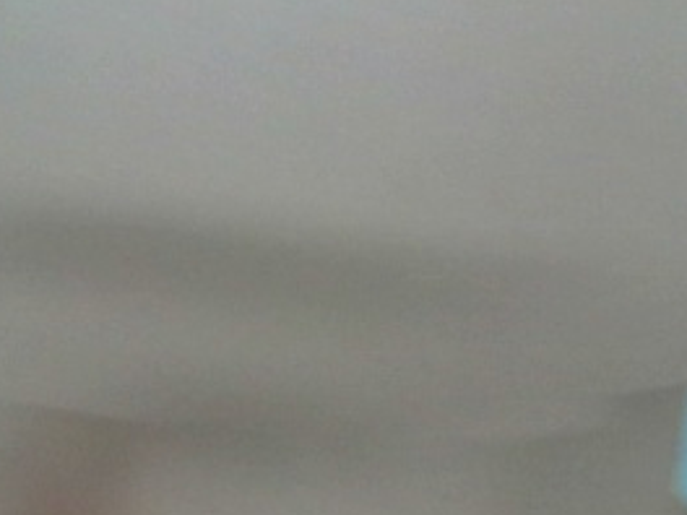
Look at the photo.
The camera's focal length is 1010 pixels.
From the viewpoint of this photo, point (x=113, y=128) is 45.4cm away.
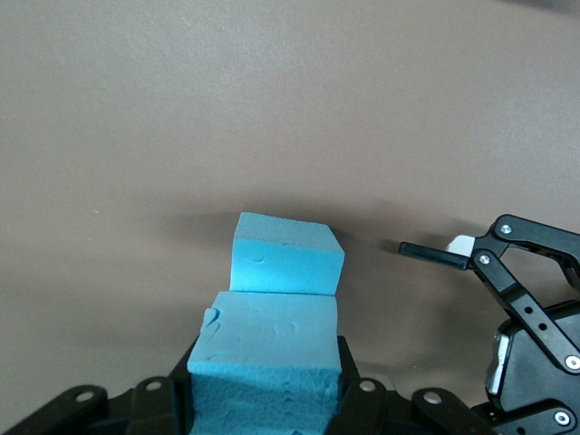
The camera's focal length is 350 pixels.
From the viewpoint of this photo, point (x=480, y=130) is 23.2cm away.
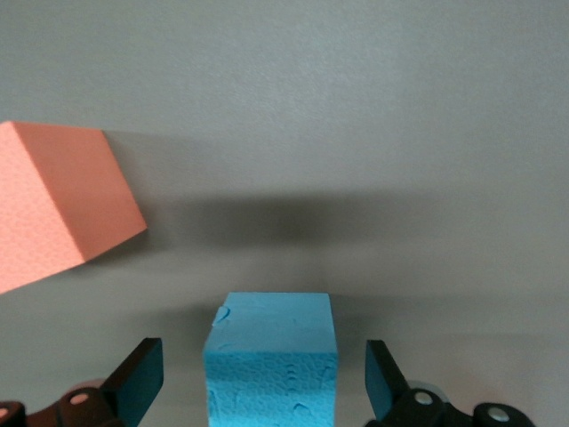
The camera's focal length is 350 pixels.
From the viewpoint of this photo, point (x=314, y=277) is 20.4cm away.
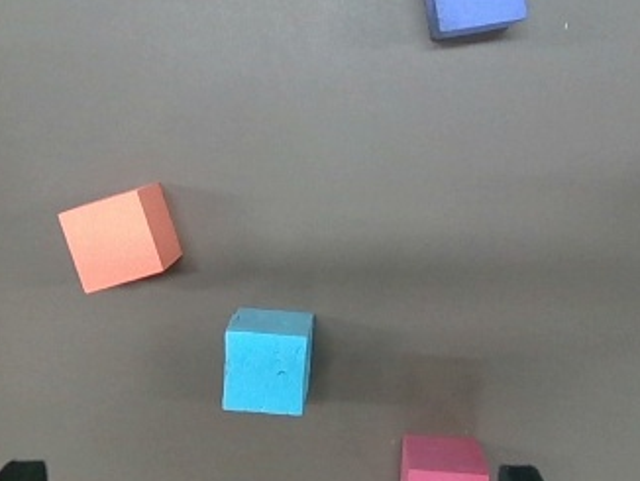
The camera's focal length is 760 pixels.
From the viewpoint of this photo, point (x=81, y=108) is 57.8cm away.
